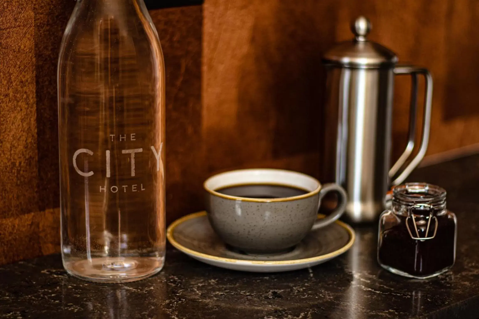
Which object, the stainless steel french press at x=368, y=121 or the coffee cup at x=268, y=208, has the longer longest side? stainless steel french press
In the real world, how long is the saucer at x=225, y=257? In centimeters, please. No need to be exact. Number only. 15
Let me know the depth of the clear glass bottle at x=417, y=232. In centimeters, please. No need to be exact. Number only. 85
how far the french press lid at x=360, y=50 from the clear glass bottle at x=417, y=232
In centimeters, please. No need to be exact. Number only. 19
